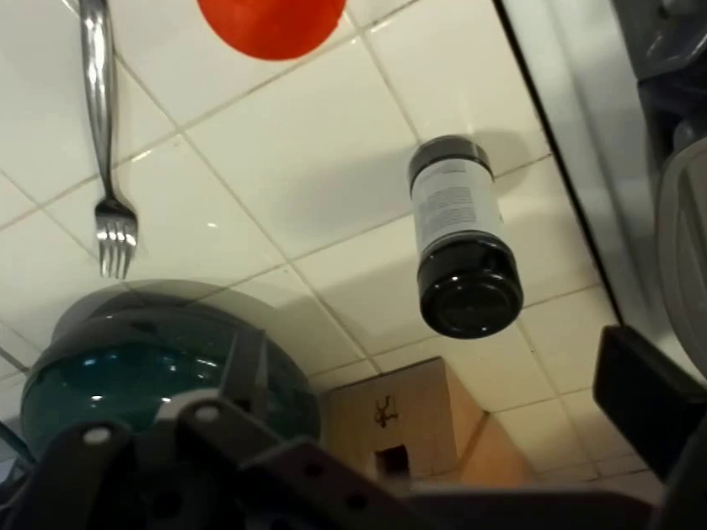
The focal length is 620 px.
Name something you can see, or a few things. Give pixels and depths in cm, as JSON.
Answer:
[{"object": "fork", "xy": [100, 118], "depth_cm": 32.1}, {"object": "dark green round vessel", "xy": [138, 361], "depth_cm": 38.0}]

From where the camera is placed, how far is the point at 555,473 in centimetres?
57.8

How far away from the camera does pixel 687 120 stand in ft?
0.970

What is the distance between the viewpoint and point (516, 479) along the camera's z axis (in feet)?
1.642

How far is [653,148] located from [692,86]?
0.046m

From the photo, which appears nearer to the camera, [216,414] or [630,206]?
[216,414]

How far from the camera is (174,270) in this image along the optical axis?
40.8cm

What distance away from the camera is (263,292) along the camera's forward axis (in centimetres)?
42.2

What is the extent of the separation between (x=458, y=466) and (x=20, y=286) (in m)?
0.323

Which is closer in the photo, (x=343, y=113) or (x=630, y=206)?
(x=343, y=113)

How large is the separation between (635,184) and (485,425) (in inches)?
8.46

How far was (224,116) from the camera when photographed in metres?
0.330

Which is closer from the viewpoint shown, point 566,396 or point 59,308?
point 59,308

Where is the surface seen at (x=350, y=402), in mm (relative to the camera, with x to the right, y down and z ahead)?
(-3, 107, 480)

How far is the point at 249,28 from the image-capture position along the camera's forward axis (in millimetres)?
180

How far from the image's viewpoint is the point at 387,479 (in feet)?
1.392

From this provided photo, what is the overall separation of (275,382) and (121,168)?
0.168 meters

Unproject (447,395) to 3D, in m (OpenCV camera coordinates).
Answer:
(0.066, 0.093, 0.441)
